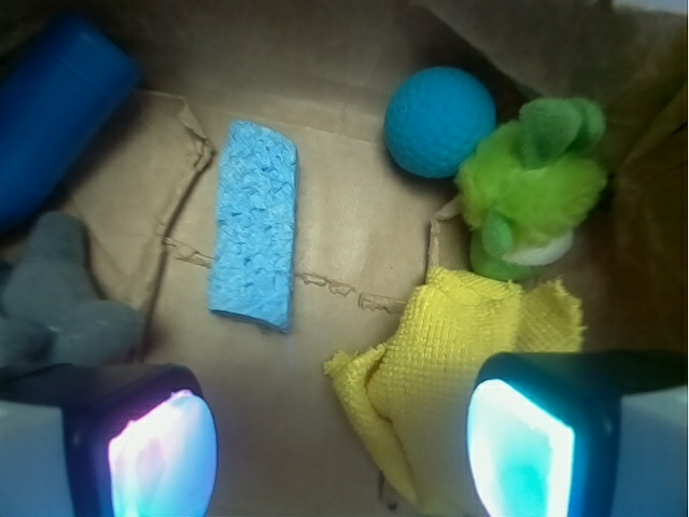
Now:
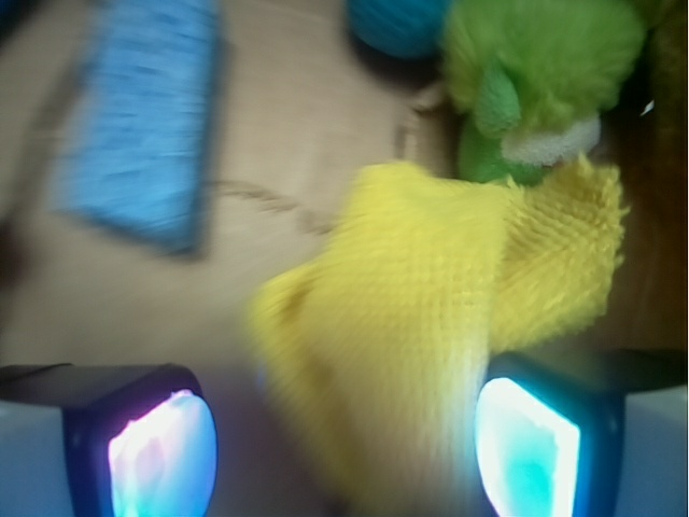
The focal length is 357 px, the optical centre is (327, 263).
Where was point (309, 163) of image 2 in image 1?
[359, 256]
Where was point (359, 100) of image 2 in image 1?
[394, 207]
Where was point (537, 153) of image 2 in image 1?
[526, 260]
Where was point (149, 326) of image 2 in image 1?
[248, 380]
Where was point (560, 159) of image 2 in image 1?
[543, 263]
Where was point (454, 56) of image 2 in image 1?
[467, 198]
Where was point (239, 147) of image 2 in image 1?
[309, 247]
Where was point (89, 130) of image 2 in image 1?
[218, 255]
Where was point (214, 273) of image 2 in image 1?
[294, 340]
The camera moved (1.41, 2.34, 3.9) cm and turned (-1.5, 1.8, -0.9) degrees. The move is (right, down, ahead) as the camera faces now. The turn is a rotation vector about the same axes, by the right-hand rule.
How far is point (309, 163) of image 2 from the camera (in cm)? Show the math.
Match in image 1: (359, 256)
Lens distortion: small
Corrected for the turn = (359, 256) rotated by (1.5, -1.8, 0.9) degrees = (348, 247)
Disparity in y = 247 - 163 = 84 px
Pixels from centre = 247 - 263 = -16 px
Depth = (focal length * move down - pixels from centre * move ahead) / disparity = (357 * 2.34 - (-16) * 3.9) / 84 = (835.38 - (-62.4)) / 84 = 897.78 / 84 = 10.7 cm
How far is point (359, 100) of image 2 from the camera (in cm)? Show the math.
Match in image 1: (394, 207)
Lens distortion: small
Corrected for the turn = (394, 207) rotated by (1.5, -1.8, 0.9) degrees = (384, 199)
Disparity in y = 199 - 100 = 99 px
Pixels from centre = 199 - 263 = -64 px
Depth = (focal length * move down - pixels from centre * move ahead) / disparity = (357 * 2.34 - (-64) * 3.9) / 99 = (835.38 - (-249.6)) / 99 = 1084.98 / 99 = 11.0 cm
